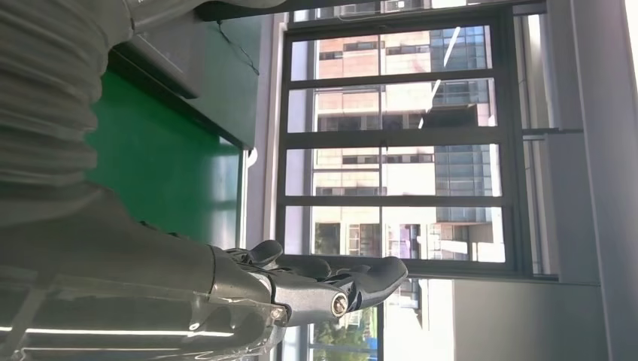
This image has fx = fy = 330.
> Of the spot at pixel [102, 110] and the spot at pixel [274, 227], which is a longer way from the camera? Use a full sentence.
Given the spot at pixel [102, 110] and the spot at pixel [274, 227], the farther one from the lens is the spot at pixel [274, 227].
> Which lies at the greater depth: the spot at pixel [104, 131] or the spot at pixel [300, 189]? Use a full sentence.
Of the pair the spot at pixel [104, 131] and the spot at pixel [300, 189], the one farther out is the spot at pixel [300, 189].
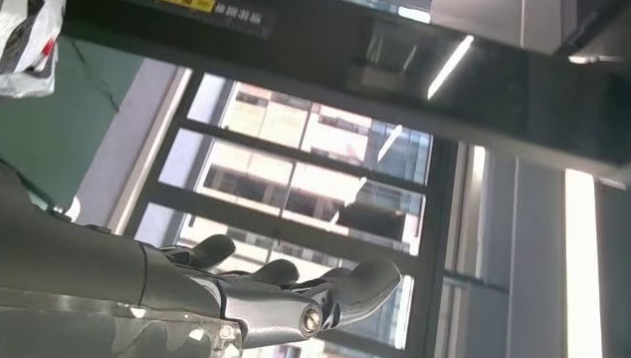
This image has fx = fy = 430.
> Of the spot at pixel [188, 218] and the spot at pixel [243, 56], which is a longer way from the camera? Use a full sentence.
Given the spot at pixel [188, 218] and the spot at pixel [243, 56], the farther one from the lens is the spot at pixel [188, 218].
> Which lies at the greater depth: the spot at pixel [159, 207] or the spot at pixel [603, 107]? Use a full sentence.
Of the pair the spot at pixel [159, 207] and the spot at pixel [603, 107], the one farther out is the spot at pixel [159, 207].
